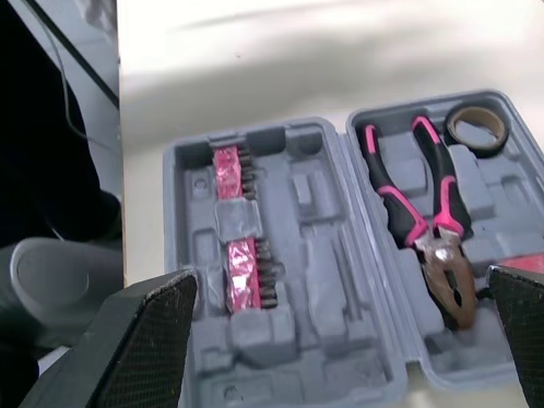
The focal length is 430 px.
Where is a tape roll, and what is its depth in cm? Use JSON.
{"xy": [473, 114], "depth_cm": 30.4}
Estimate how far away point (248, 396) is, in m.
0.22
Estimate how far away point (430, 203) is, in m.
0.28
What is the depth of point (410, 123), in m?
0.31
